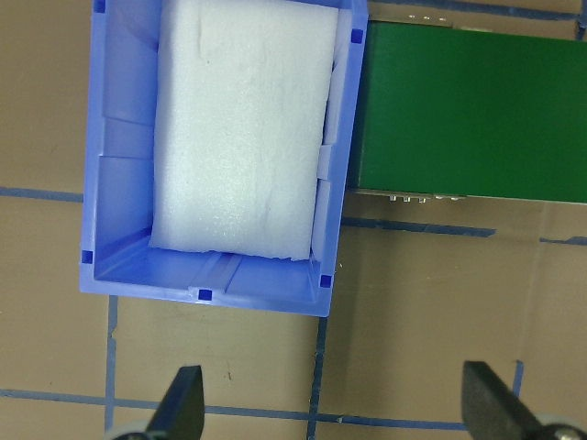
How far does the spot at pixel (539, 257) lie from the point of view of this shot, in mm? That's 486 mm.
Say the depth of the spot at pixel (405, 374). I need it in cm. I'd say 50.2 cm.
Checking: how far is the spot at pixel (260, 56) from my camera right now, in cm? That's 41.9 cm.
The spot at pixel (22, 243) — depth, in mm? Roughly 471 mm.
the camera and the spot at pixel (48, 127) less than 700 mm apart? yes
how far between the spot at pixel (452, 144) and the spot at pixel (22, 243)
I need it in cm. I get 46.5 cm.
